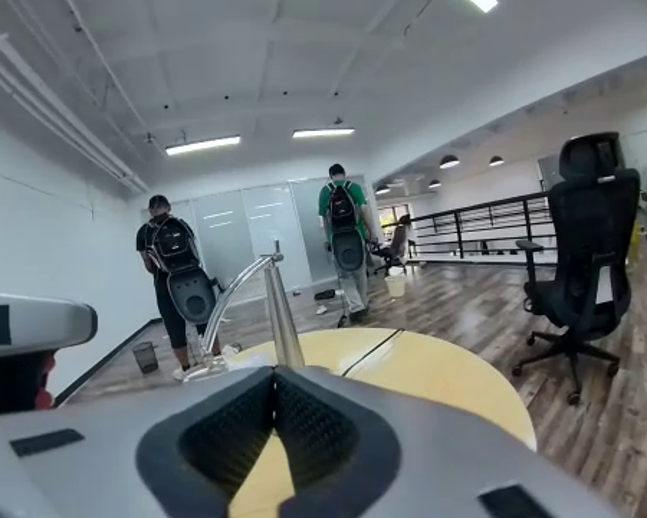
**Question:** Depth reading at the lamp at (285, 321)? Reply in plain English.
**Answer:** Seen from the camera, the lamp at (285, 321) lies at a depth of 1.0 ft.

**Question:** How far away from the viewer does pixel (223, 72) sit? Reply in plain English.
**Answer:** Seen from the camera, pixel (223, 72) lies at a depth of 8.1 ft.

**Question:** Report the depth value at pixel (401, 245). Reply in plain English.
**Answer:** From the lens, pixel (401, 245) is about 13.2 ft away.

